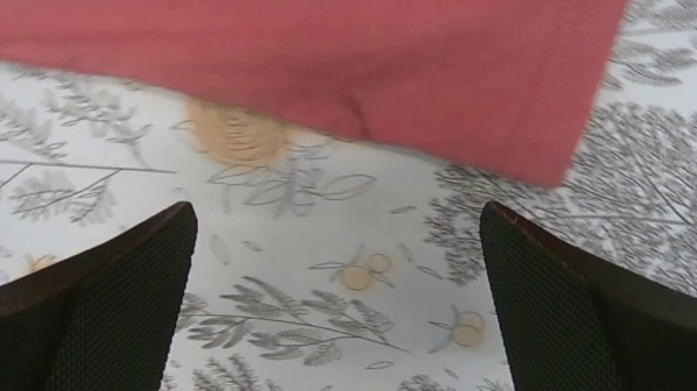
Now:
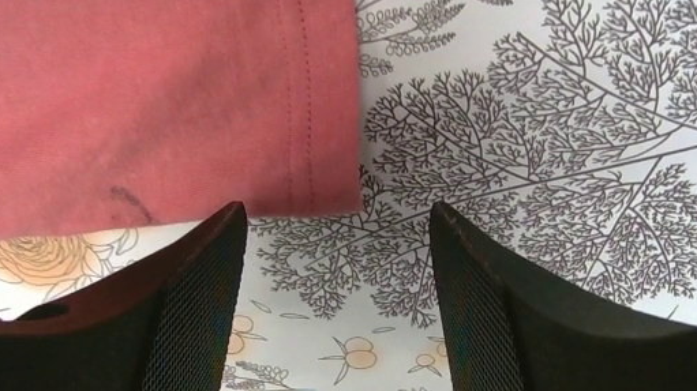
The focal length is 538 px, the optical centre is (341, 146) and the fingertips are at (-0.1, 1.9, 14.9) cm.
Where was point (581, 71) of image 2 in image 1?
out of view
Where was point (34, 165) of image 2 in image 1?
[304, 50]
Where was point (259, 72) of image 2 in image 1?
[522, 51]
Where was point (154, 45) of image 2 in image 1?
out of view
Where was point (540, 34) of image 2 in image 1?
out of view
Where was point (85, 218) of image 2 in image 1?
[309, 113]
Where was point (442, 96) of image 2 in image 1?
[647, 124]
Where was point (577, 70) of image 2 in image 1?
out of view
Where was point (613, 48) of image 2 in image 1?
out of view
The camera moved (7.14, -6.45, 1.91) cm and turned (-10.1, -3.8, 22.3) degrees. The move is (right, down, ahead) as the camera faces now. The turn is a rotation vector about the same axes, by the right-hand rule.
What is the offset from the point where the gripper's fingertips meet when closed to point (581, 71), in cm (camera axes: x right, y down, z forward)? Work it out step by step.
In image 1: out of view, so can't triangulate
Depth ~ 14.0 cm
Right of the camera = (x - centre x) * depth / focal length = (581 - 341) * 14.0 / 538 = 6.2 cm
Down from the camera = (y - centre y) * depth / focal length = (71 - 146) * 14.0 / 538 = -2.0 cm
Offset = (right, down, depth) - fingertips = (6.2, -2.0, 14.0) - (-0.1, 1.9, 14.9) = (6.3, -3.9, -0.9) cm
Would closing now pinch that exact spot? no
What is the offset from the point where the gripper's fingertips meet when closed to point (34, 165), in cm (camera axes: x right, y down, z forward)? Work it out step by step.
In image 1: (304, 50)
Lens distortion: small
Corrected for the turn = (304, 50) rotated by (10.1, 3.8, -22.3) degrees = (284, -33)
Disparity in x = 284 - 34 = 250 px
Pixels from centre = 284 - 341 = -57 px
Depth = (focal length * move right - pixels from centre * move ahead) / disparity = (538 * 7.14 - (-57) * 1.91) / 250 = (3841.32 - (-108.87)) / 250 = 3950.19 / 250 = 15.8 cm
Right of the camera = (x - centre x) * depth / focal length = (34 - 341) * 15.8 / 538 = -9.0 cm
Down from the camera = (y - centre y) * depth / focal length = (165 - 146) * 15.8 / 538 = 0.6 cm
Offset = (right, down, depth) - fingertips = (-9.0, 0.6, 15.8) - (-0.1, 1.9, 14.9) = (-8.9, -1.3, 0.9) cm
Would closing now pinch that exact spot? no
